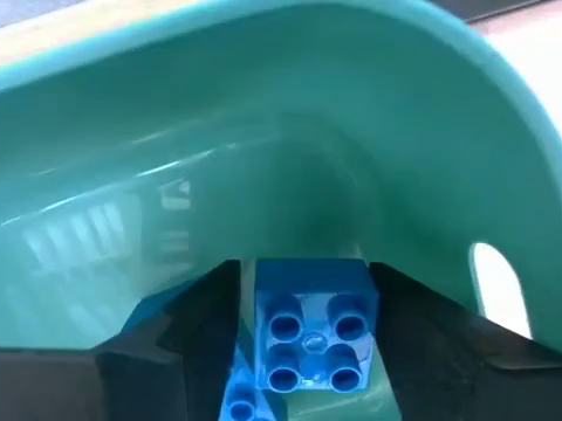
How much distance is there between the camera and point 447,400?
0.07m

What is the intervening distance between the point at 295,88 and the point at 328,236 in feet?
0.17

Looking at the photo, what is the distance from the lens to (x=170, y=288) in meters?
0.13

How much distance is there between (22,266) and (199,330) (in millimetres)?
99

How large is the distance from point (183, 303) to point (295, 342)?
3.2 centimetres

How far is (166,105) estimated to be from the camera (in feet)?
0.36

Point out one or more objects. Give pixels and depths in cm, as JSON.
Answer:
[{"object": "blue block", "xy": [312, 335], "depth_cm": 9.3}]

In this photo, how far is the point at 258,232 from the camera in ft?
0.42

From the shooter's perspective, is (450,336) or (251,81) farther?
(251,81)

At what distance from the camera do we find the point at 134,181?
12.7 centimetres

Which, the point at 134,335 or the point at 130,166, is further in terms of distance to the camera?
the point at 130,166

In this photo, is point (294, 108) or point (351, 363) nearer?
point (351, 363)

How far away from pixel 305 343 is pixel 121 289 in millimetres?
73

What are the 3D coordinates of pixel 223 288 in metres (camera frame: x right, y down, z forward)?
(-0.013, 0.018, 0.085)

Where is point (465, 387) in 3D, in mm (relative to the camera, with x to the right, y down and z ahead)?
(29, 28, 61)

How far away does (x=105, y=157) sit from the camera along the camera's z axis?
0.12 m

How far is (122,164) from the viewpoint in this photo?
4.83 inches

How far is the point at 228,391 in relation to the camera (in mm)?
108
